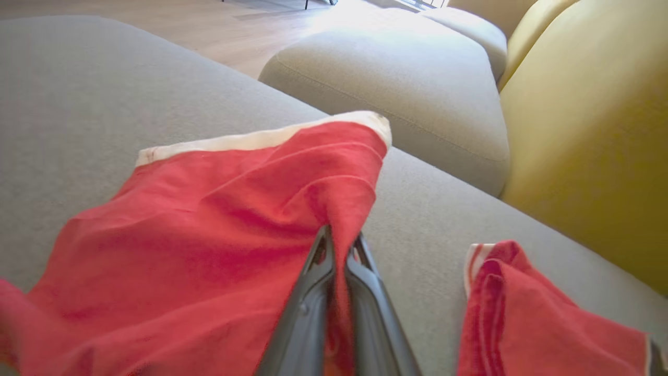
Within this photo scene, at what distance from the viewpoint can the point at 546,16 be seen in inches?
46.26

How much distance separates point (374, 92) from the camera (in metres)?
0.51

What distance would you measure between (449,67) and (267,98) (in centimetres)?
61.1

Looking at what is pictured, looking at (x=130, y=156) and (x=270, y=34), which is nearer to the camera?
(x=130, y=156)

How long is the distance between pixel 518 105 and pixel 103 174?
0.95 m

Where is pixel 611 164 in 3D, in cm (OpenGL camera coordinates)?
(40.9, 3.5, -36.2)

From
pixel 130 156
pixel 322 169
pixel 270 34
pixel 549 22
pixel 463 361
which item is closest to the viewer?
pixel 322 169

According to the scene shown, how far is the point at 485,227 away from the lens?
262 millimetres

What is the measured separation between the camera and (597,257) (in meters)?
0.31

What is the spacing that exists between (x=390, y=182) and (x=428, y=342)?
148mm

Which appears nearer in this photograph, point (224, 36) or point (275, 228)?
point (275, 228)

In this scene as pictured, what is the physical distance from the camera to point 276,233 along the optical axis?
10.7cm

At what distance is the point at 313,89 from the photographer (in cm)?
51.9

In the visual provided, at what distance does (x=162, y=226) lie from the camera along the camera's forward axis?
108 millimetres

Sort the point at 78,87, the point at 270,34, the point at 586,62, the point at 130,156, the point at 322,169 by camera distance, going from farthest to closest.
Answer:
the point at 270,34 → the point at 586,62 → the point at 78,87 → the point at 130,156 → the point at 322,169

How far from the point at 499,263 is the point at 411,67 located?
59.1 cm

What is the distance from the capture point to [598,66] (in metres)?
0.46

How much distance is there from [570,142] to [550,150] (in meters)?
0.04

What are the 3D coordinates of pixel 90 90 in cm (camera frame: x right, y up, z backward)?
(-24.4, 9.7, -24.9)

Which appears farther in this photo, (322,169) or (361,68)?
(361,68)

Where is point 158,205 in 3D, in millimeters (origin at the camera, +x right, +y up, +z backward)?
(-81, -8, -119)

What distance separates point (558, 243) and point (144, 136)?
44.4cm

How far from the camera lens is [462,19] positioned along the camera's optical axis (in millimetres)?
1532
